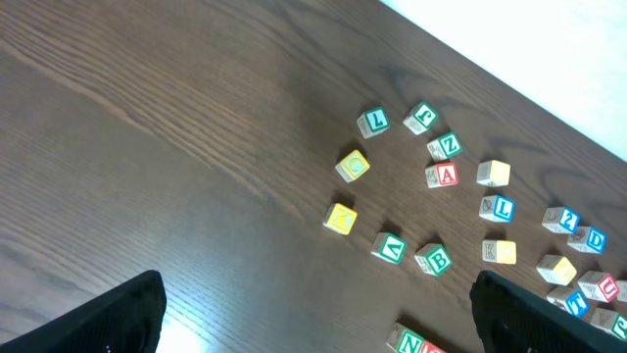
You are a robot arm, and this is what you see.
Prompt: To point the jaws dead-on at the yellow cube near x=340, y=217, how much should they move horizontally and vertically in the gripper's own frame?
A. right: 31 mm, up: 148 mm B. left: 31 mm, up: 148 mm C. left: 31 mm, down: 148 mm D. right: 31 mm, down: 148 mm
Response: D. right: 31 mm, down: 148 mm

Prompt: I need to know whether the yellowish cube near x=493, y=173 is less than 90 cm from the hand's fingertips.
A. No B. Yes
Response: B. Yes

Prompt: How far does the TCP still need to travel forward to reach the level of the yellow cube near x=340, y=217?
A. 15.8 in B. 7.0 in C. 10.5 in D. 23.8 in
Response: C. 10.5 in

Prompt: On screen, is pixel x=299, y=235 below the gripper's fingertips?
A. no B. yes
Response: A. no

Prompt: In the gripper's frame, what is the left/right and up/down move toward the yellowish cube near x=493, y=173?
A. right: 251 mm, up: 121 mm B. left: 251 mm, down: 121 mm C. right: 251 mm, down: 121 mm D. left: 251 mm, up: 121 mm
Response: C. right: 251 mm, down: 121 mm

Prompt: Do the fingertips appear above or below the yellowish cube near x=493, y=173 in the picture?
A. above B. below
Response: B. below

